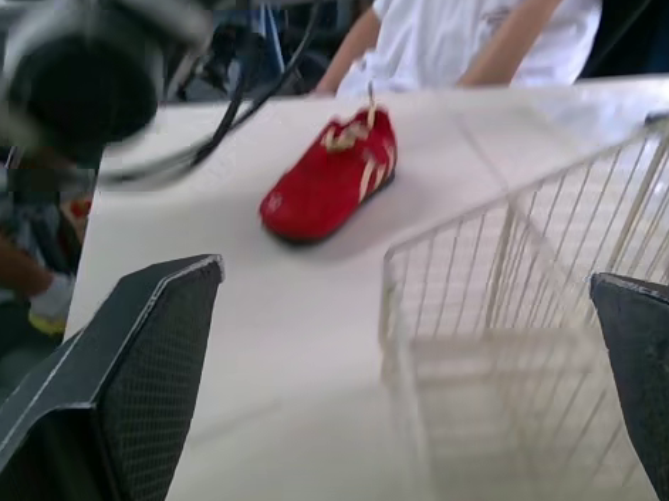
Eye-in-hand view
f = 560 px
Q: Tell me the distance from the viewpoint to the spot at pixel (54,121). Spell it out.
A: two hundred thirty-nine millimetres
Q: What's the depth of the spot at pixel (64,172) in this frame? Spell it out.
A: two hundred sixty-two millimetres
Q: Measure the spot at pixel (499,412) to the spot at pixel (54,121), straight line. Spell it out.
A: two hundred seventy-seven millimetres
Q: From the camera's point of view, is the spot at pixel (185,337) more than 210 millimetres away?
A: no
Q: Which is farther out, the spot at pixel (631,398) or the spot at pixel (499,412)?
A: the spot at pixel (499,412)
Q: What's the distance between the spot at pixel (64,172) and the spot at pixel (446,437)? Spell it out.
A: two hundred forty-four millimetres
Q: Say the depth of the spot at pixel (446,437). Spell it out.
A: three hundred seventeen millimetres
Q: Need depth of the spot at pixel (443,369) from the camera. Spell it out.
A: three hundred fifty-four millimetres
